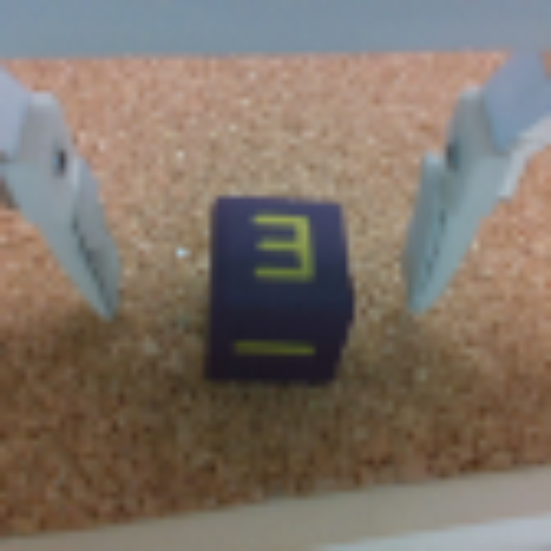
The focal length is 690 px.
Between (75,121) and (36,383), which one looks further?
(75,121)

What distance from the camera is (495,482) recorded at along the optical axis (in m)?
0.182

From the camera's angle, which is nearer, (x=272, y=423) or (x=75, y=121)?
(x=272, y=423)

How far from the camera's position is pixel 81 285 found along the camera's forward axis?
178 millimetres

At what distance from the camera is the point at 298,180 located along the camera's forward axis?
0.240 m

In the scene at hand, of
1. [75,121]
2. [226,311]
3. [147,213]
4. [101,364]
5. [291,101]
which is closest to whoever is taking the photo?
[226,311]

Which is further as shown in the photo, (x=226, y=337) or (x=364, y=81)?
(x=364, y=81)

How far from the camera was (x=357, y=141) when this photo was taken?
0.258 meters

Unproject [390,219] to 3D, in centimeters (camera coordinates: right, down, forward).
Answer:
(3.6, -1.9, 23.3)

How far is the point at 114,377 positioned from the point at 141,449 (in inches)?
0.87

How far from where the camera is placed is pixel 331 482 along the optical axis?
173 millimetres

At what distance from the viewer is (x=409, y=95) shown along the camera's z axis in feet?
0.922

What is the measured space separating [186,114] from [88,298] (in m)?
0.099

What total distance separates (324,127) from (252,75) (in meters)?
0.040

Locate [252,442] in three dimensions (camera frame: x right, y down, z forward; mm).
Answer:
(-8, 42, 176)

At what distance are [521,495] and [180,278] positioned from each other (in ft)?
0.365

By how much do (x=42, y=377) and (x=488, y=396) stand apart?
12.1 cm

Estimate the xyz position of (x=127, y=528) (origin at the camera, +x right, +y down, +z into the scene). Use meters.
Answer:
(-0.036, 0.059, 0.162)

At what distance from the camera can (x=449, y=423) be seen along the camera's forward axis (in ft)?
0.612

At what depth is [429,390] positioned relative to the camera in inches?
7.56

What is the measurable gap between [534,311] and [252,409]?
0.095 m

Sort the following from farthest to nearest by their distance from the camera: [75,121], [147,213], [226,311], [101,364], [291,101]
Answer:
[291,101], [75,121], [147,213], [101,364], [226,311]

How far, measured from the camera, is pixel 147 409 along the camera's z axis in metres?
0.178
